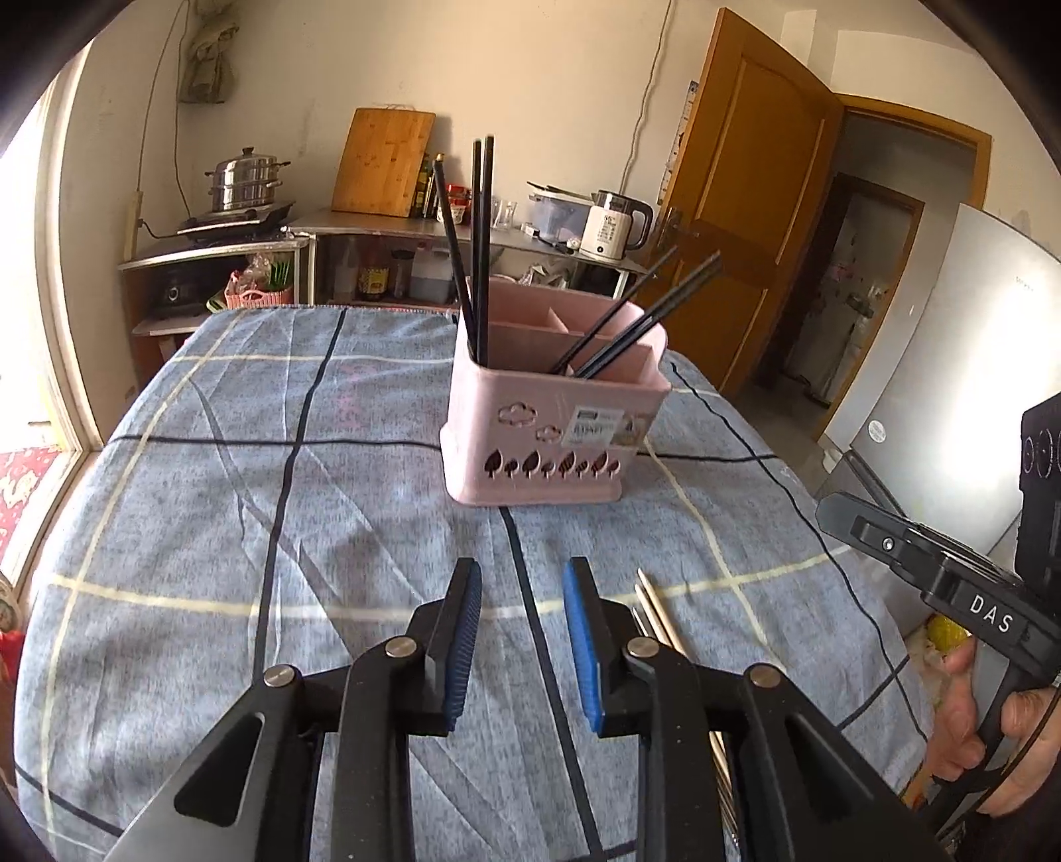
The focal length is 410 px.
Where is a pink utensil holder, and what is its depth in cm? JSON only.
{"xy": [528, 435], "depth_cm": 27.4}
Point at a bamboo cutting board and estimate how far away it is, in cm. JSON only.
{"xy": [388, 138], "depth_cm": 106.4}
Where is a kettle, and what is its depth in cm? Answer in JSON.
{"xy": [609, 223], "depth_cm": 111.1}
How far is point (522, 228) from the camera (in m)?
1.408
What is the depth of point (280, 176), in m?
1.055
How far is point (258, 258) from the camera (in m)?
0.961
